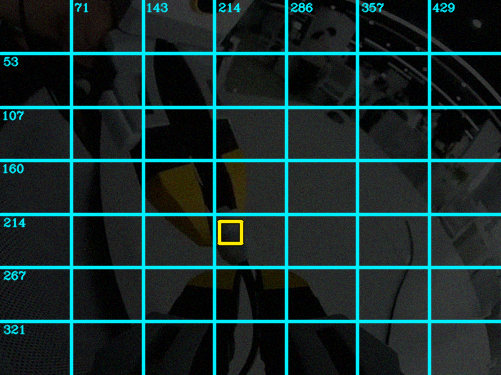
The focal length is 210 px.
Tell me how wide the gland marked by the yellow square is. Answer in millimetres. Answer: 16 millimetres.
